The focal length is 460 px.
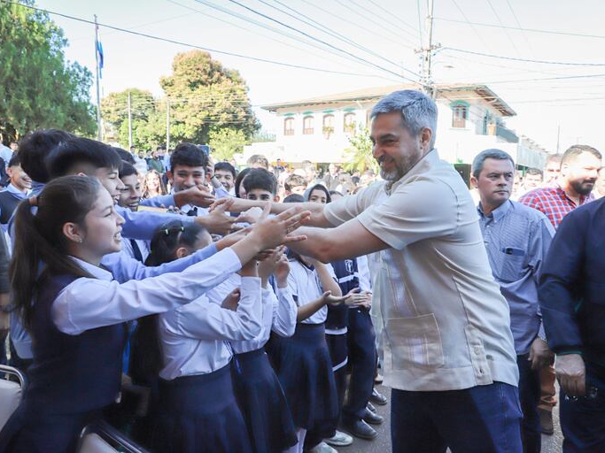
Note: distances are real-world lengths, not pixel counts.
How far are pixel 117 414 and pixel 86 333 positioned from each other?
57 centimetres

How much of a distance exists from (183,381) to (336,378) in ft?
6.12

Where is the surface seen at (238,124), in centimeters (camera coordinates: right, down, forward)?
(-554, -887, 4012)

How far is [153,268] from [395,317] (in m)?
1.12

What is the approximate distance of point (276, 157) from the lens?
1314 inches

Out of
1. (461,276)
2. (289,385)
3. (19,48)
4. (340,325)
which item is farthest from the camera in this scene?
(19,48)

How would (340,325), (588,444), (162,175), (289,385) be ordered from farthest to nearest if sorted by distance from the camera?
(162,175) > (340,325) > (289,385) > (588,444)

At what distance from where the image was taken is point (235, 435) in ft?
6.72

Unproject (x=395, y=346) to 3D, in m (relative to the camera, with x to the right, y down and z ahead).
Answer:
(0.39, 0.51, 1.98)

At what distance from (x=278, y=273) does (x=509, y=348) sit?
4.21ft

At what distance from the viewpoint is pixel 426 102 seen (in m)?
1.97

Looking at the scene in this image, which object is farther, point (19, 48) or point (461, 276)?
point (19, 48)

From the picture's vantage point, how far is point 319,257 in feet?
6.34

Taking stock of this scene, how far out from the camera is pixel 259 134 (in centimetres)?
4377

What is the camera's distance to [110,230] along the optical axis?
1812 mm

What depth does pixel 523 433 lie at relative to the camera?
311 centimetres

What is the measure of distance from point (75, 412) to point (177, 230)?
37.4 inches

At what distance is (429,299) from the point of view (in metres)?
1.88

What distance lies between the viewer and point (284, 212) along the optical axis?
6.41ft

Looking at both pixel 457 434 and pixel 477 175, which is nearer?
pixel 457 434

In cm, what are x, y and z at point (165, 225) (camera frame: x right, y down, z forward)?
(-72, -1, 242)

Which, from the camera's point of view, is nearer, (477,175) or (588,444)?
(588,444)

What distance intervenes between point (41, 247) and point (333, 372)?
2.40 m
